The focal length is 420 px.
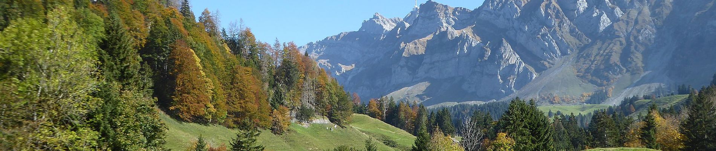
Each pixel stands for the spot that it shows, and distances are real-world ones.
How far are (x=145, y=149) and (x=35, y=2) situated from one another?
82.1 ft

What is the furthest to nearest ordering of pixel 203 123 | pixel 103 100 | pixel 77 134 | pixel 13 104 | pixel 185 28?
pixel 185 28 → pixel 203 123 → pixel 103 100 → pixel 77 134 → pixel 13 104

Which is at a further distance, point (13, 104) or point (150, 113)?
point (150, 113)

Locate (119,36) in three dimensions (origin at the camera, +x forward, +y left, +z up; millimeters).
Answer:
(45531, 25887, 4229)

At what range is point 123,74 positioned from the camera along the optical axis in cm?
4531

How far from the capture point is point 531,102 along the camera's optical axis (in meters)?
71.2

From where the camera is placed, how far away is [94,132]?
2581 centimetres

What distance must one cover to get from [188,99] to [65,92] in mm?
39317

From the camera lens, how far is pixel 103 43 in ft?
147

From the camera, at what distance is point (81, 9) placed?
5022cm

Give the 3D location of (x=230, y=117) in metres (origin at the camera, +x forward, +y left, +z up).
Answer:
(75.50, 22.94, -7.56)

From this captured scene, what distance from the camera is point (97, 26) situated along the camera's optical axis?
49.2m

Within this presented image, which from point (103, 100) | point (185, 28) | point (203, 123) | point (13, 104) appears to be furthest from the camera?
point (185, 28)

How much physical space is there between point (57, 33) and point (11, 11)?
2316cm

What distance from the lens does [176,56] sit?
64.8m

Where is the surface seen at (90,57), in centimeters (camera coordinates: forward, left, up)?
(2848, 1814, 121)

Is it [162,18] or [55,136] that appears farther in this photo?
[162,18]

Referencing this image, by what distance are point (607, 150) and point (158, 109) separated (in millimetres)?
60012

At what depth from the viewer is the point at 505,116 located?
66500 mm

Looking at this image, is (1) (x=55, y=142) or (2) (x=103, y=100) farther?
(2) (x=103, y=100)

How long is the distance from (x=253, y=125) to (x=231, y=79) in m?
10.1

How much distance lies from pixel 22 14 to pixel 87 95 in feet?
75.9

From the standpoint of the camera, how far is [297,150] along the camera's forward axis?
73.8 m
